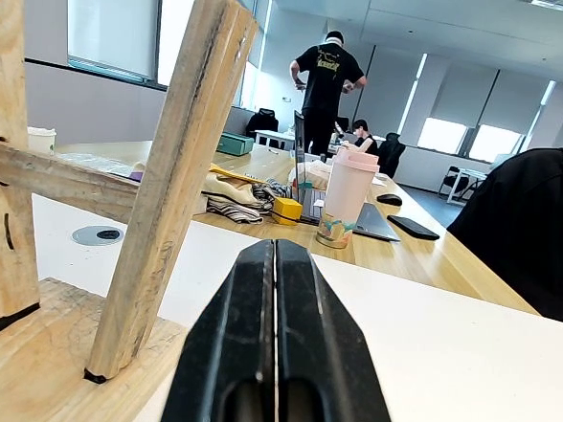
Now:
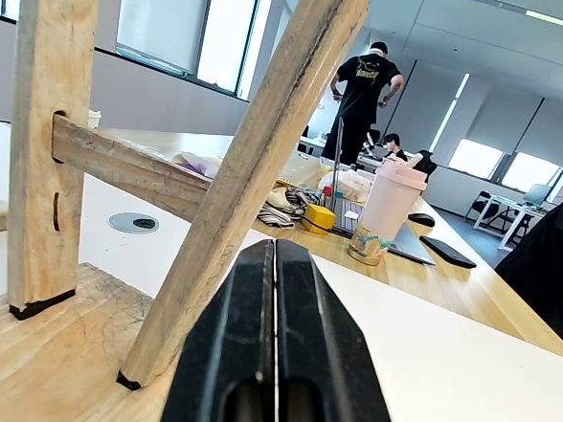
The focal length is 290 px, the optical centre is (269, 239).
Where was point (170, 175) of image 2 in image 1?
[106, 185]
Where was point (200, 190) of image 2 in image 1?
[133, 195]
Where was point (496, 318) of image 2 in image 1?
[457, 282]
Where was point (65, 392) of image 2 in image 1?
[35, 393]
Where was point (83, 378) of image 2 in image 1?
[52, 379]
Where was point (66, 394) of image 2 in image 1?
[36, 394]
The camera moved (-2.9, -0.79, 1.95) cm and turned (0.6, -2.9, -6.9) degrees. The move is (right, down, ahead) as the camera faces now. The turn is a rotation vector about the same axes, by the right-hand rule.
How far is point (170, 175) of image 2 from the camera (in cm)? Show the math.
Same point in image 1: (106, 185)
Lens distortion: small
Corrected for the turn = (106, 185) rotated by (-0.6, 2.9, 6.9) degrees = (132, 172)
Disparity in x = 132 − 170 = -38 px
Pixels from centre = 132 − 269 = -137 px
Depth = (focal length × move right − pixels from centre × move ahead) ÷ disparity = (290 × (-2.9) − (-137) × 1.95) ÷ (-38) = (-841 − (-267.15)) ÷ (-38) = -573.85 ÷ (-38) = 15.1 cm
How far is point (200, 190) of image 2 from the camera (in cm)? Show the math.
Same point in image 1: (133, 195)
Lens distortion: small
Corrected for the turn = (133, 195) rotated by (-0.6, 2.9, 6.9) degrees = (157, 184)
Disparity in x = 157 − 200 = -43 px
Pixels from centre = 157 − 269 = -112 px
Depth = (focal length × move right − pixels from centre × move ahead) ÷ disparity = (290 × (-2.9) − (-112) × 1.95) ÷ (-43) = (-841 − (-218.4)) ÷ (-43) = -622.6 ÷ (-43) = 14.5 cm
